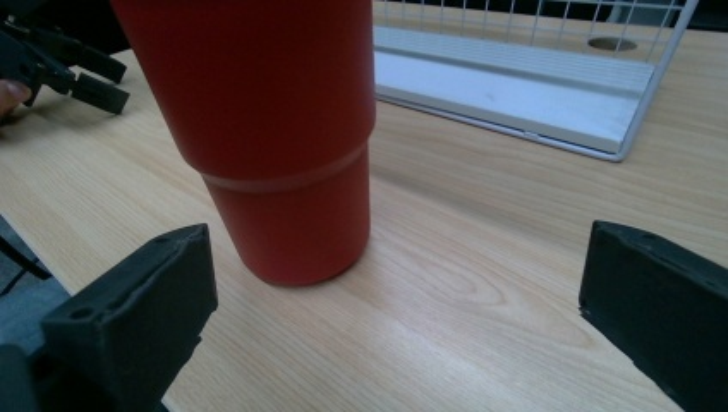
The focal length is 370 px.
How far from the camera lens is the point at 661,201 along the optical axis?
8.42 inches

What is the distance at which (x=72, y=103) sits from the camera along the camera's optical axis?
37.4 centimetres

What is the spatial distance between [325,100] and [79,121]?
1.106 feet

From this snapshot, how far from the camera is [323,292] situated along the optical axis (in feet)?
0.589

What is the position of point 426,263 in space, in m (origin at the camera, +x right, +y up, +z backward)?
(0.032, -0.029, -0.189)

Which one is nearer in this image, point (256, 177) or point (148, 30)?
point (148, 30)

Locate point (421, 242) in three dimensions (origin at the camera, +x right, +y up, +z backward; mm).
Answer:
(31, -20, -200)

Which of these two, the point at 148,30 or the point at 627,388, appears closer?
the point at 148,30

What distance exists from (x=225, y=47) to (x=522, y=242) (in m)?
0.166

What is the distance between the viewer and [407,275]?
0.184 meters

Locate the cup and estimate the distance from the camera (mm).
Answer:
(266, 136), 122 mm

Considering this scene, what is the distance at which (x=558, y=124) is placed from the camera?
0.855 feet

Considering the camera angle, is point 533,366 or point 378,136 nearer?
point 533,366

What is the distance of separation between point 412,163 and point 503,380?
150mm

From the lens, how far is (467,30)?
1.610ft

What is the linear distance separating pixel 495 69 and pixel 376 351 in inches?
11.56

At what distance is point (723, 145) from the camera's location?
0.254 metres

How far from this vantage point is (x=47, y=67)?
0.305 meters
